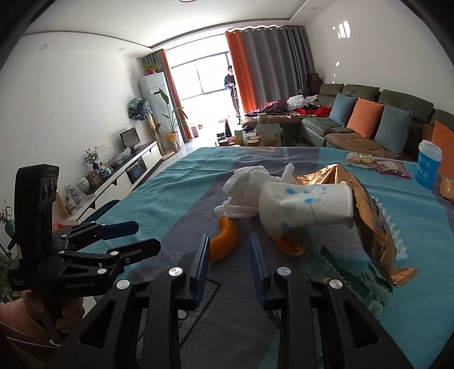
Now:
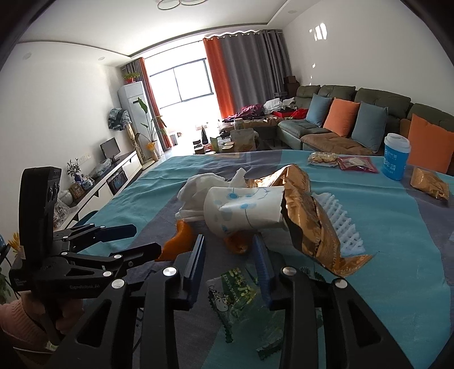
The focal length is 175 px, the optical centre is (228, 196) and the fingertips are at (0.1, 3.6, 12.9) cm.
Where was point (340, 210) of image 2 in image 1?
[385, 215]
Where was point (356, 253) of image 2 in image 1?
[401, 259]
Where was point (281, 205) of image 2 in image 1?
[352, 204]
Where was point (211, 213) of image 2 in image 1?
[269, 208]
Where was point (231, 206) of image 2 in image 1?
[293, 200]
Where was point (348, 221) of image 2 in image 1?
[392, 226]
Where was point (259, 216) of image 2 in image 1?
[329, 211]
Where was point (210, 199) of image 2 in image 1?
[267, 193]
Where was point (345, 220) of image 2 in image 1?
[390, 225]
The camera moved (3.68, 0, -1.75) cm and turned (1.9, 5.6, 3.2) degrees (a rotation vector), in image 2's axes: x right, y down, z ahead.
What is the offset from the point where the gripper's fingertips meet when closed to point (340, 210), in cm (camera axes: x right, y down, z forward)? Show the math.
Match in image 1: (385, 215)
Lens distortion: too large to triangulate
Depth by eye ~ 17.3 cm
Right of the camera ~ 12.9 cm
Down from the camera ~ 1.6 cm
Offset = (right, down, depth) - fingertips = (12.9, 1.6, 17.3) - (0.1, 3.6, 12.9) = (12.8, -2.0, 4.4) cm
Would closing now pinch that exact spot? no
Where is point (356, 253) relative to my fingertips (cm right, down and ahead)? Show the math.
Match in image 1: (401, 259)
Lens distortion: too large to triangulate
Depth by eye ~ 13.0 cm
Right of the camera ~ 12.4 cm
Down from the camera ~ 5.5 cm
Offset = (right, down, depth) - fingertips = (12.4, 5.5, 13.0) - (0.1, 3.6, 12.9) = (12.3, 1.9, 0.1) cm
Would closing now pinch that exact spot? no
